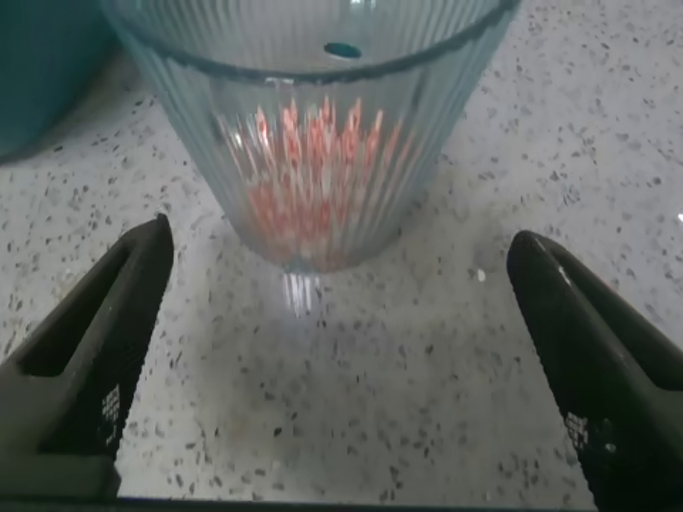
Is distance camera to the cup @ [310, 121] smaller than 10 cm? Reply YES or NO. YES.
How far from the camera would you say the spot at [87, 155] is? 18.1 cm.
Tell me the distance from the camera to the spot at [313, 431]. 14.8 cm.
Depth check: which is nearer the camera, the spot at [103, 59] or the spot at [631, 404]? The spot at [631, 404].
